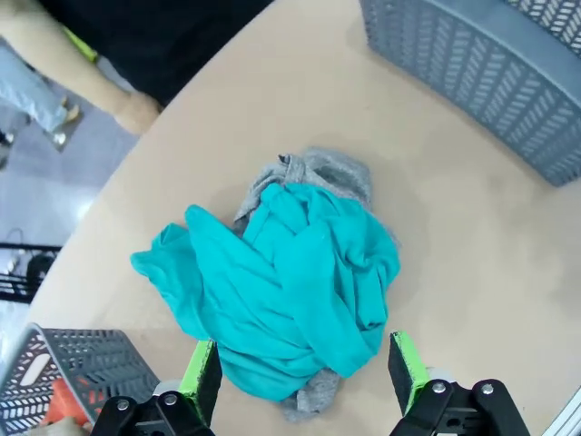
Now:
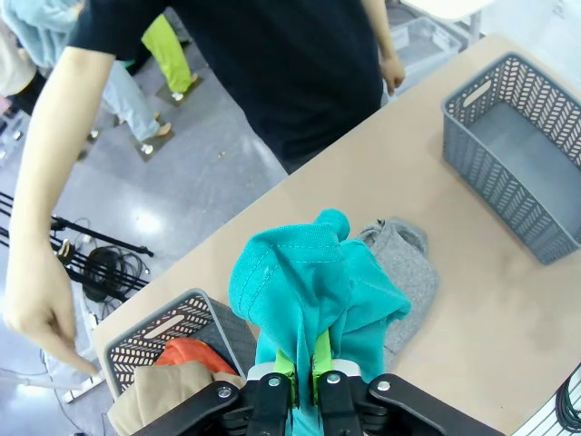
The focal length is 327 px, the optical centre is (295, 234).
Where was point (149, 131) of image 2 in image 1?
[56, 119]
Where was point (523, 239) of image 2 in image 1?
[519, 151]
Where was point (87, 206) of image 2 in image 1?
[16, 215]
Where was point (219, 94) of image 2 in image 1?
hidden
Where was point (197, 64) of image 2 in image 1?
hidden
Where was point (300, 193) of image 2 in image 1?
[170, 143]
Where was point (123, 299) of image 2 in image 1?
hidden
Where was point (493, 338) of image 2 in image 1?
[496, 312]
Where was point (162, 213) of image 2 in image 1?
[85, 203]
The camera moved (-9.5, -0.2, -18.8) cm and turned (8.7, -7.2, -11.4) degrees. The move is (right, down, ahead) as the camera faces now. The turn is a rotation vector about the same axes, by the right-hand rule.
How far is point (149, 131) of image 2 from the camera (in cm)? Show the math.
Same point in image 1: (56, 119)
Lens distortion: too large to triangulate
Estimated depth: about 190.0 cm
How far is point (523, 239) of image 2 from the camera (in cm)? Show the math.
Same point in image 1: (519, 151)
Lens distortion: too large to triangulate
Estimated depth: about 43.9 cm
